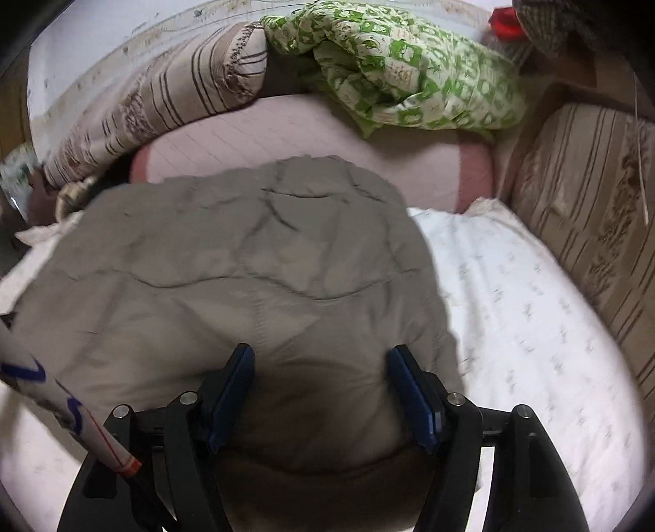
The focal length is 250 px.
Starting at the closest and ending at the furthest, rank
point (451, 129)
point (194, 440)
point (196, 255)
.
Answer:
point (194, 440) → point (196, 255) → point (451, 129)

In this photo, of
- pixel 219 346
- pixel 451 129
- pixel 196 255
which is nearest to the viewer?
pixel 219 346

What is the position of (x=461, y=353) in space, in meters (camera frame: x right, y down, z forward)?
(0.118, 0.060, 0.186)

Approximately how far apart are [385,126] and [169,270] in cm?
39.8

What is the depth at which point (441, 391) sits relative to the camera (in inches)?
2.96

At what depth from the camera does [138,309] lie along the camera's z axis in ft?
0.364

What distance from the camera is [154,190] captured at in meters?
0.222

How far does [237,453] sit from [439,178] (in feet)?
1.537

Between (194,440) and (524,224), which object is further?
(524,224)

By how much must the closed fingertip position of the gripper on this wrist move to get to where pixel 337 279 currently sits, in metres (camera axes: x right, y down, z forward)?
(0.006, -0.038, 0.006)

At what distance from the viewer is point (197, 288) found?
0.121 meters

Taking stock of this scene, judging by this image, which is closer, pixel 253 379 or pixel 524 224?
pixel 253 379

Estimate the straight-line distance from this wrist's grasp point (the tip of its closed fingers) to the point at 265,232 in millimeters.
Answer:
80

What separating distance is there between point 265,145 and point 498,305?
42.0cm

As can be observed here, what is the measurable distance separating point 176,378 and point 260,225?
0.105 metres

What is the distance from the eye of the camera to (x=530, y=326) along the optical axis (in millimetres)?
199

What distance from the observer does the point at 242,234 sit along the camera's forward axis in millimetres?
149

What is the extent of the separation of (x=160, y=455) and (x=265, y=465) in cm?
4.0

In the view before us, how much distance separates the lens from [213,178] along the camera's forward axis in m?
0.234

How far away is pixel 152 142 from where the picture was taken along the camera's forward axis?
0.397m

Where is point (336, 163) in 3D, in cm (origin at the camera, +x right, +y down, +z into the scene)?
(1.3, -12.0, 23.3)

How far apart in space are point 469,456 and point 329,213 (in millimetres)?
157

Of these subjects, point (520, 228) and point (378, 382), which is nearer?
point (378, 382)

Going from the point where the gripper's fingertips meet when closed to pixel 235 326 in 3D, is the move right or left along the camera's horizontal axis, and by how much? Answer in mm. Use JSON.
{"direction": "left", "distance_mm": 42}

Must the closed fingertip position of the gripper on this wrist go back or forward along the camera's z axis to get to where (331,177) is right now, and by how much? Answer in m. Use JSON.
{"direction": "forward", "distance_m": 0.077}

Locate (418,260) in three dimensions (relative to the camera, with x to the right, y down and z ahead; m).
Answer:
(0.061, -0.015, 0.154)

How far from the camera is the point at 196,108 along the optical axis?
1.189 ft
